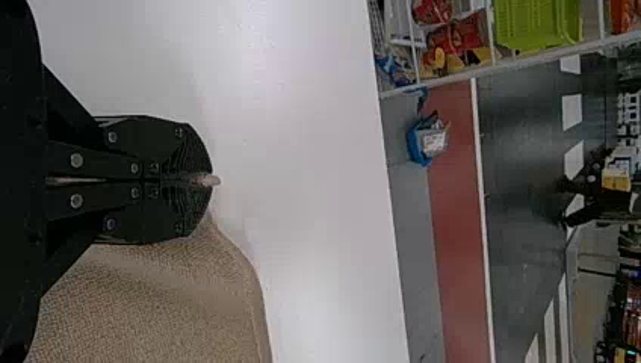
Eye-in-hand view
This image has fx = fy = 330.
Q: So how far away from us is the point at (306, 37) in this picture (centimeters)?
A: 28.7
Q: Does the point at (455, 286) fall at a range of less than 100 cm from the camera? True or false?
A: False
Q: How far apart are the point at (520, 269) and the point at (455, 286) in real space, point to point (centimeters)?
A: 148.6
